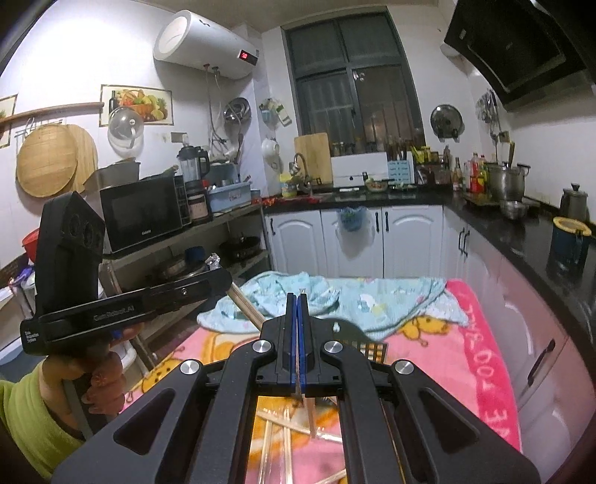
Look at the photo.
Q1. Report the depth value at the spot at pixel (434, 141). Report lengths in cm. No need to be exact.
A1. About 150 centimetres.

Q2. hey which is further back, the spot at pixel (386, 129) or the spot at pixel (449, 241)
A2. The spot at pixel (386, 129).

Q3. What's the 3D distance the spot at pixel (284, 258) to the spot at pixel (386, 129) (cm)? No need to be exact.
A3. About 142 centimetres.

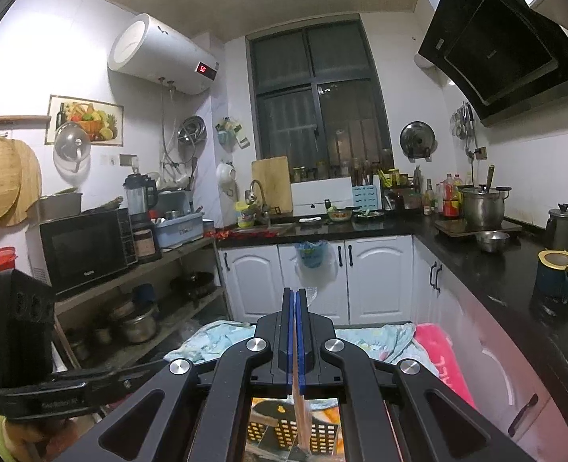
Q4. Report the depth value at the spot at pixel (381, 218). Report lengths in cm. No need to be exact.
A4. About 160 centimetres.

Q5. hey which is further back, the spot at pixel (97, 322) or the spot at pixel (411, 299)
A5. The spot at pixel (411, 299).

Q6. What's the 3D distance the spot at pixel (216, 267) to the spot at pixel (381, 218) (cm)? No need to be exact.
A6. About 119 centimetres.

